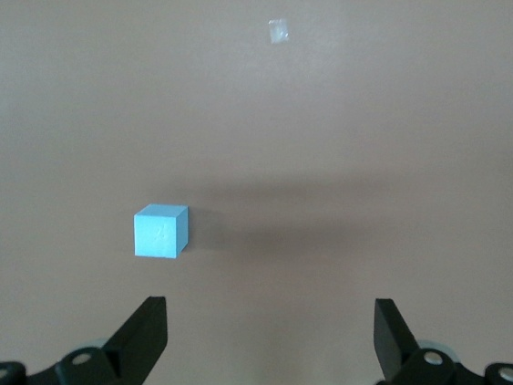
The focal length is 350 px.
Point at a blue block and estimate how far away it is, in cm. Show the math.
Location: (160, 224)
Edges: (135, 231), (187, 231)
Size in the image = 187 - 135 = 52 px
Real size ≈ 7.3 cm
Distance from the camera = focal length × real size / size in the image = 350 × 7.3 / 52 = 49.1 cm
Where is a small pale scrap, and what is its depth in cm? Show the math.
Location: (278, 26)
Edges: (277, 19), (280, 42)
Size in the image = √((280 - 277)² + (42 - 19)²) = 23 px
Real size ≈ 3.2 cm
Distance from the camera = focal length × real size / size in the image = 350 × 3.2 / 23 = 48.7 cm
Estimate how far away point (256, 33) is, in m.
0.496
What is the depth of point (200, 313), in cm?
59.0
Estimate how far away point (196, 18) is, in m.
0.492
